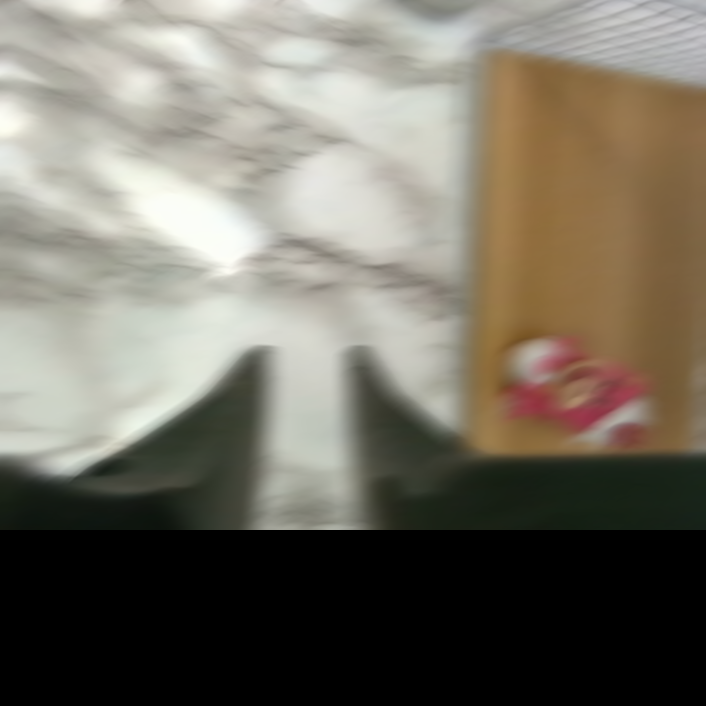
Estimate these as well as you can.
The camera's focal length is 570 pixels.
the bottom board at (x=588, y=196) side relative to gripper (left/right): right
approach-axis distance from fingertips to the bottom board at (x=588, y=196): 15 cm
